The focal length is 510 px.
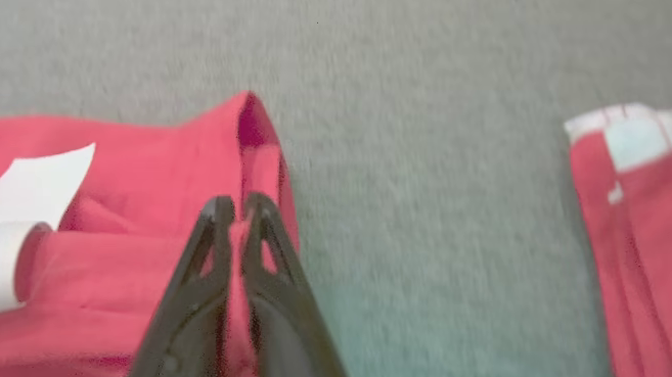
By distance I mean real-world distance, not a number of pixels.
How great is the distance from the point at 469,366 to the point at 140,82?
0.147 metres

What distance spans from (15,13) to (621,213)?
244 millimetres

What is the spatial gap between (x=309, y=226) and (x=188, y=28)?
10.8 cm

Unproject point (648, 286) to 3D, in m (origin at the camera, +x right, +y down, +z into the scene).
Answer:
(0.076, 0.024, 0.141)

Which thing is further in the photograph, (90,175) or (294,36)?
(294,36)

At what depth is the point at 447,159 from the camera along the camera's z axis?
17.8 cm

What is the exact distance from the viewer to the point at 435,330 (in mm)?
149

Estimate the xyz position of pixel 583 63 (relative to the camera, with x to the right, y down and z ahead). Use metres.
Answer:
(0.093, -0.048, 0.212)

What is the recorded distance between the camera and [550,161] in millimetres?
182

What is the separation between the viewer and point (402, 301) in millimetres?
152

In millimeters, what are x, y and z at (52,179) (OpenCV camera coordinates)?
(-73, -2, 120)

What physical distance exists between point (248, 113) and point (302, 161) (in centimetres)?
3.9

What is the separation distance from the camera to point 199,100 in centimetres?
18.3

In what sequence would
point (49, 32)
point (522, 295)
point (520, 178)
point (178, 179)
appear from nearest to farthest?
point (178, 179) → point (522, 295) → point (520, 178) → point (49, 32)

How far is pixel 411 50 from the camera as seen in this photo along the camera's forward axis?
0.208 metres

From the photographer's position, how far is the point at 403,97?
19.2cm

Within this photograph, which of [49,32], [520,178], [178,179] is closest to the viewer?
[178,179]

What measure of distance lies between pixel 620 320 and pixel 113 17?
0.211 metres

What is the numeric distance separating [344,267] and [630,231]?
7.5cm

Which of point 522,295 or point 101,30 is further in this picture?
point 101,30

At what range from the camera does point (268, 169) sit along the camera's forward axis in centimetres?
13.0

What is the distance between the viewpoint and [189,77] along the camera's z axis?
189 millimetres

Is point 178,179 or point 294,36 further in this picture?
point 294,36
